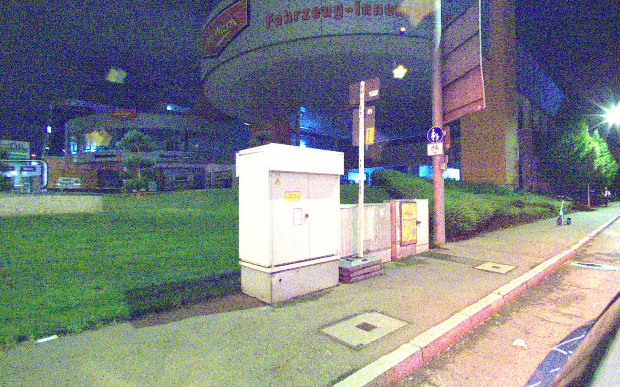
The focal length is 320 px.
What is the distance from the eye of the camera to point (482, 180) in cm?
2499

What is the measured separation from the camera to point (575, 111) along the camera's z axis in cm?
2897

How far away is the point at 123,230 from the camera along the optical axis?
19.3 feet

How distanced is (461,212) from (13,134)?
202 feet

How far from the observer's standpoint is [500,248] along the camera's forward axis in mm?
7551

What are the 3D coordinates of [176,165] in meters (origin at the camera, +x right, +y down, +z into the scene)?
(-23.52, -4.24, 58.45)

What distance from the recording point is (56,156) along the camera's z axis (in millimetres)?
52797

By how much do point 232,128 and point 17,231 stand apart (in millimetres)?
50091

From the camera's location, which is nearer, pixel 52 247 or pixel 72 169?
pixel 52 247

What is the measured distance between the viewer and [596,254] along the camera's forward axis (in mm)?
7580

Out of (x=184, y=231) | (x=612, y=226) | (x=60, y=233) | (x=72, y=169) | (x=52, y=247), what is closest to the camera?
(x=52, y=247)

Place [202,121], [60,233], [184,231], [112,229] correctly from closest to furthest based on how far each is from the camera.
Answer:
[60,233], [112,229], [184,231], [202,121]

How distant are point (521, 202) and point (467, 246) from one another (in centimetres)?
1359

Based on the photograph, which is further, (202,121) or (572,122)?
(202,121)

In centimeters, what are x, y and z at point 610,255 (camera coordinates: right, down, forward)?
(709, 147, 746)

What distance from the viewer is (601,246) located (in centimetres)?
864

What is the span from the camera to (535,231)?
10810mm

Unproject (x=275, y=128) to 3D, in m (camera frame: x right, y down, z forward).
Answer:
(-4.31, -8.33, 45.09)

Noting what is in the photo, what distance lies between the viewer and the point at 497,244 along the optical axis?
8.21m

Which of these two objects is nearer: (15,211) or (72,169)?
(15,211)

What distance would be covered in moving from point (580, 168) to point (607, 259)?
26919mm

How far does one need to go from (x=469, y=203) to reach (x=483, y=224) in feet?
5.91

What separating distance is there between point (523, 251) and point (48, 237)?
9.22 meters
